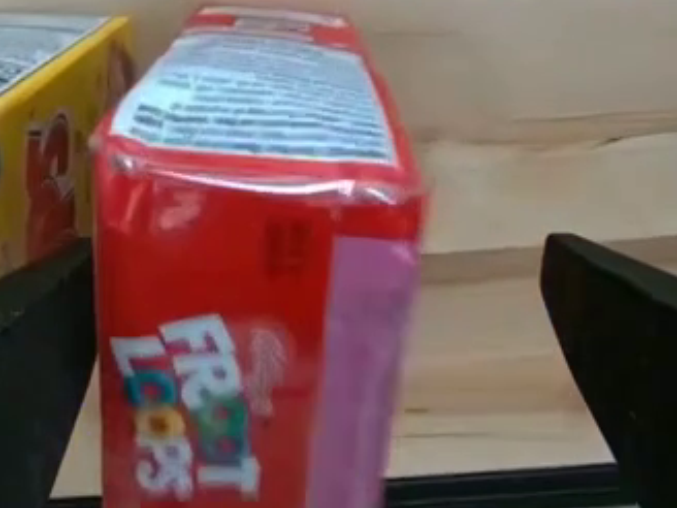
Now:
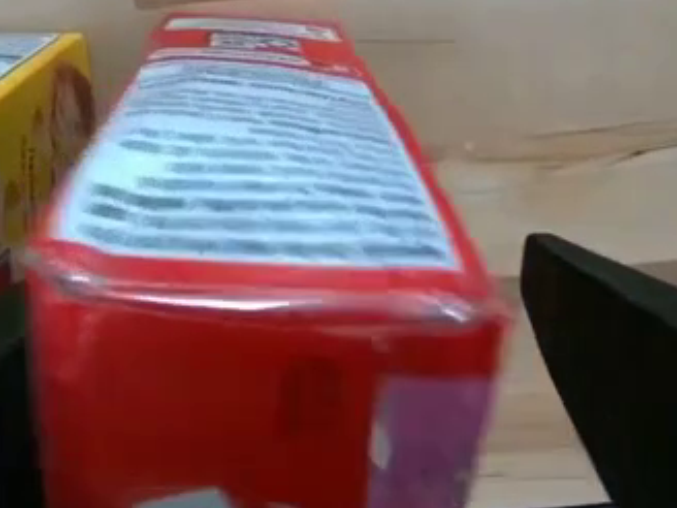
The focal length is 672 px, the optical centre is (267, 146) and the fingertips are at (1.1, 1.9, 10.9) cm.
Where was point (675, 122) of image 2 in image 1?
[646, 113]
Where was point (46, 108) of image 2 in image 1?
[104, 73]
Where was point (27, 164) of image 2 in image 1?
[89, 117]
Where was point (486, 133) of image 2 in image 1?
[477, 116]
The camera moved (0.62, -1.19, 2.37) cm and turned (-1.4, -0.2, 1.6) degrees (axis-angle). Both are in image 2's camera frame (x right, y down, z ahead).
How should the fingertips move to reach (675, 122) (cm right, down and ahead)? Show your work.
Same point in image 1: (646, 113)
Lens distortion: small
Corrected for the turn = (646, 113) rotated by (1.4, 0.2, -1.6) degrees = (648, 86)
Parallax in y = 86 − 122 = -36 px
Pixels from centre = 86 − 146 = -60 px
Depth = (focal length × move down − pixels from centre × move ahead) / parallax = (672 × (-1.19) − (-60) × 2.37) / (-36) = (-799.68 − (-142.2)) / (-36) = -657.48 / (-36) = 18.3 cm
Right of the camera = (x − centre x) × depth / focal length = (675 − 267) × 18.3 / 672 = 11.1 cm
Down from the camera = (y − centre y) × depth / focal length = (122 − 146) × 18.3 / 672 = -0.7 cm
From the fingertips = (right, down, depth) − fingertips = (11.1, -0.7, 18.3) − (1.1, 1.9, 10.9) = (10.0, -2.6, 7.4) cm
Is that point where the fingertips would close? no
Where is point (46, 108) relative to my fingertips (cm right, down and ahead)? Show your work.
Same point in image 1: (104, 73)
Lens distortion: small
Corrected for the turn = (104, 73) rotated by (1.4, 0.2, -1.6) degrees = (104, 61)
Parallax in x = 104 − 46 = 58 px
Pixels from centre = 104 − 267 = -163 px
Depth = (focal length × move right − pixels from centre × move ahead) / parallax = (672 × 0.62 − (-163) × 2.37) / 58 = (416.64 − (-386.31)) / 58 = 802.95 / 58 = 13.8 cm
Right of the camera = (x − centre x) × depth / focal length = (46 − 267) × 13.8 / 672 = -4.5 cm
Down from the camera = (y − centre y) × depth / focal length = (108 − 146) × 13.8 / 672 = -0.8 cm
From the fingertips = (right, down, depth) − fingertips = (-4.5, -0.8, 13.8) − (1.1, 1.9, 10.9) = (-5.6, -2.7, 2.9) cm
Is that point where the fingertips would close? no
